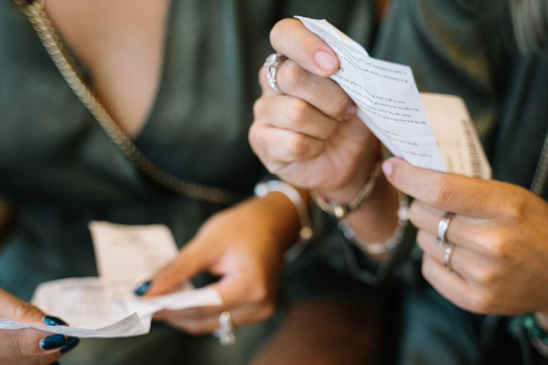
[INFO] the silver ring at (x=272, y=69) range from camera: 329 millimetres
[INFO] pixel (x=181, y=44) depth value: 492 millimetres
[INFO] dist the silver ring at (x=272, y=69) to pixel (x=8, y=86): 279 millimetres
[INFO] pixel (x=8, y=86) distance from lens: 477 millimetres
